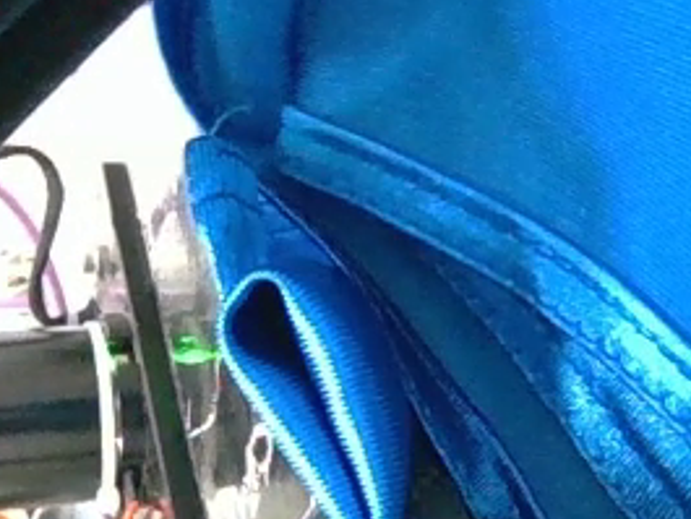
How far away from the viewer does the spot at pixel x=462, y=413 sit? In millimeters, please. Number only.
124
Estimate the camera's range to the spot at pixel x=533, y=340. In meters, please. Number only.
0.122
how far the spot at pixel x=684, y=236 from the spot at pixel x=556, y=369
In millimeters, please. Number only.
24
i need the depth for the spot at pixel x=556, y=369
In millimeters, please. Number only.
119
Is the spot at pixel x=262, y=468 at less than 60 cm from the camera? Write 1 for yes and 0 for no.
1
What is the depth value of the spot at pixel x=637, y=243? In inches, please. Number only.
4.2
